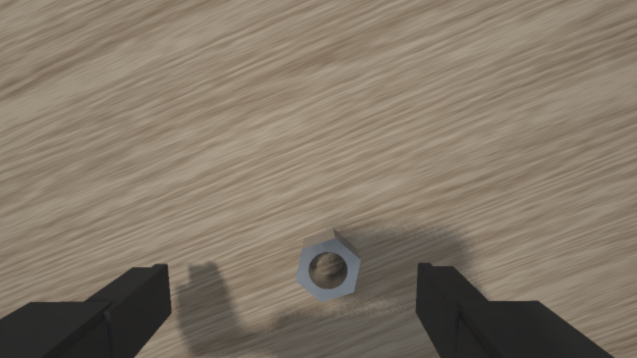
estimated depth of the spot at column 328, row 152 = 12.9 centimeters.
the nut at column 328, row 282 distance to camera = 12.9 centimeters.
the spot at column 609, row 175 distance to camera = 12.9 centimeters.
the spot at column 609, row 175 → the nut at column 328, row 282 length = 13.8 centimeters.
direct distance the spot at column 601, row 12–the spot at column 64, row 213 = 25.6 centimeters.
